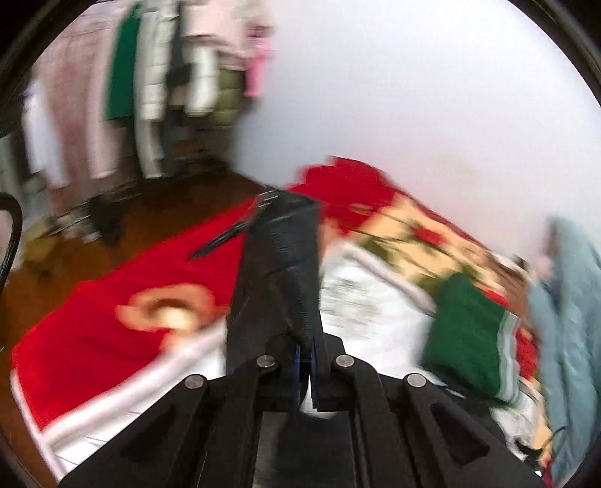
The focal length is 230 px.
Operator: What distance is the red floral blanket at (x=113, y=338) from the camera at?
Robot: roughly 0.259m
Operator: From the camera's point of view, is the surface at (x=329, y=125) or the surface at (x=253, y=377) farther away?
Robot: the surface at (x=329, y=125)
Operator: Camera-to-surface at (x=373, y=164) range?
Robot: roughly 1.052m
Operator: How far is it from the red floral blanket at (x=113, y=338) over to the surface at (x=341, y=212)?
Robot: roughly 0.680m
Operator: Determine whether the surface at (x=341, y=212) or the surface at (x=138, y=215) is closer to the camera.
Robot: the surface at (x=341, y=212)
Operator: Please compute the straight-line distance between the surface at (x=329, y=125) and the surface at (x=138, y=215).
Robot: roughly 1.216m
